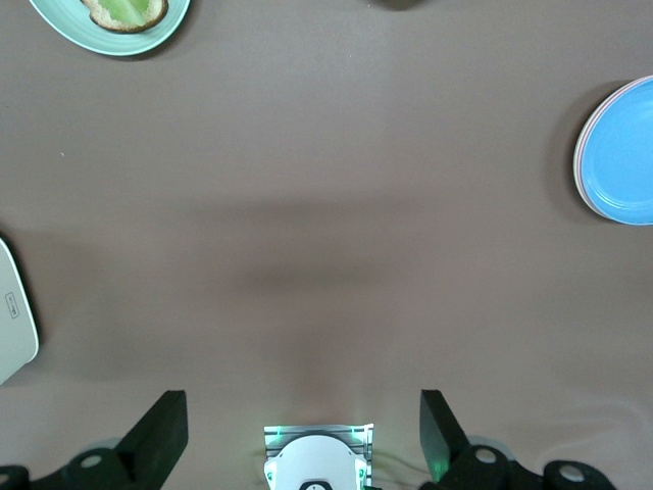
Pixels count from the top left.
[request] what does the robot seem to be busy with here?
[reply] probably making a sandwich
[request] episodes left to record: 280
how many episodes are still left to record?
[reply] there are 280 episodes left to record.
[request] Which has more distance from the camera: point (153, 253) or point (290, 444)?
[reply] point (290, 444)
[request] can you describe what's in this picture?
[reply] a gripper with two black fingers is over a grey-brown surface, with bread topped with something green on a pale green plate at the top left, a blue plate stacked on the right and part of a white object on the left.
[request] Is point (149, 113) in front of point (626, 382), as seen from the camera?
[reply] yes
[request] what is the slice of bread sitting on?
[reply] the bread is on a pale green plate.
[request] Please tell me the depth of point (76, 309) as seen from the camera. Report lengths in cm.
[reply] 60.7 cm
